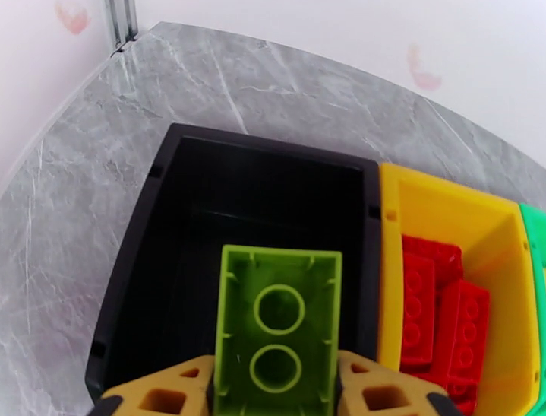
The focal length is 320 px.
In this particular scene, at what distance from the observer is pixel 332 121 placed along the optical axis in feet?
0.968

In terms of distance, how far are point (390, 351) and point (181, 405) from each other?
0.302ft

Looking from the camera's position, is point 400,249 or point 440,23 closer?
point 400,249

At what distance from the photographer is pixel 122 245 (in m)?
0.131

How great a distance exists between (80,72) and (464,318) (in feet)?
1.636

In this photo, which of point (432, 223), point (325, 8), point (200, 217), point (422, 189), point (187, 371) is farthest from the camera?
point (325, 8)

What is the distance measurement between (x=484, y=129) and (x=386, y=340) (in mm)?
351

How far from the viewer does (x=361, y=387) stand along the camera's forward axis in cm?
6.6

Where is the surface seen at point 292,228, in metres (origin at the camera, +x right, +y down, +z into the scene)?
(0.014, 0.014, 0.227)

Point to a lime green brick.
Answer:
[279, 336]

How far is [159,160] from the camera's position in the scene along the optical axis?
15.5 centimetres

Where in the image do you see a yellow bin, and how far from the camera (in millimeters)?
[452,199], 172 millimeters

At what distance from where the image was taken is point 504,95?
288 mm

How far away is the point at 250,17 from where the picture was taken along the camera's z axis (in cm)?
33.7

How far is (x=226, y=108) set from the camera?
0.287 meters

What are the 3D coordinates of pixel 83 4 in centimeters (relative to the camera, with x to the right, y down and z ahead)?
(-24.5, -26.3, 28.4)

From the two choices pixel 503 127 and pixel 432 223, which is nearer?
pixel 432 223

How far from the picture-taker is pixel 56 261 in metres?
0.195

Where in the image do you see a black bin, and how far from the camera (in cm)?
(269, 145), 16.8 cm

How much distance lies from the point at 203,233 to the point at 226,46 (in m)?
0.243
